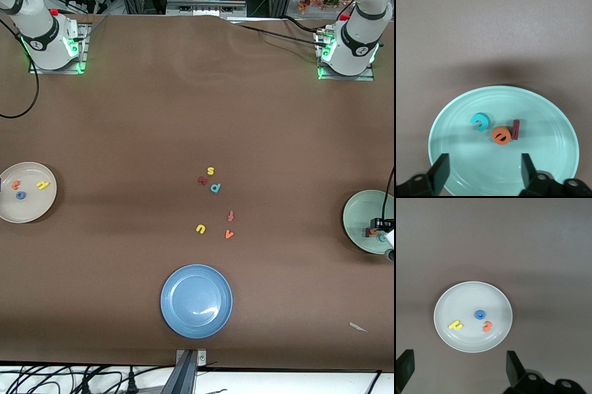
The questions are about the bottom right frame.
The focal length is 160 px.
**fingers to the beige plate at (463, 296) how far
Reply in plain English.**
24.5 centimeters away.

